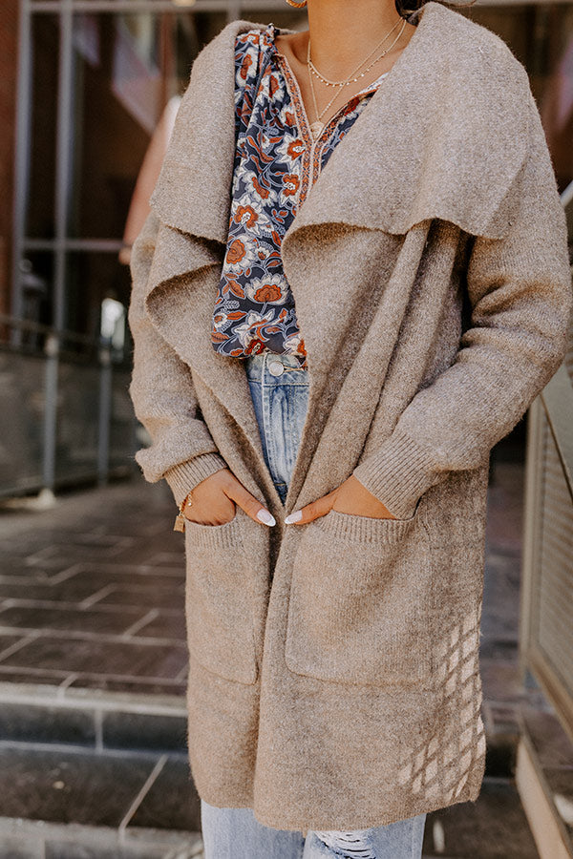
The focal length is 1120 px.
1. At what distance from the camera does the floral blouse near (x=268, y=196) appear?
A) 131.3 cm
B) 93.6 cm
A
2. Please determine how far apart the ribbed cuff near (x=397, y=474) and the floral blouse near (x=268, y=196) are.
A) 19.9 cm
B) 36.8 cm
B
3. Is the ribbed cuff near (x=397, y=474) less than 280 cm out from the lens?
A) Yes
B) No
A
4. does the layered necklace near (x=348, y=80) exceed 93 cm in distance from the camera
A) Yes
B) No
A
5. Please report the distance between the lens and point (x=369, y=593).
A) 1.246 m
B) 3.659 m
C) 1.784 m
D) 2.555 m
A
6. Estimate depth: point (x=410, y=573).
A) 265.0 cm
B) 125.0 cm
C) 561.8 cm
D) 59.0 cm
B
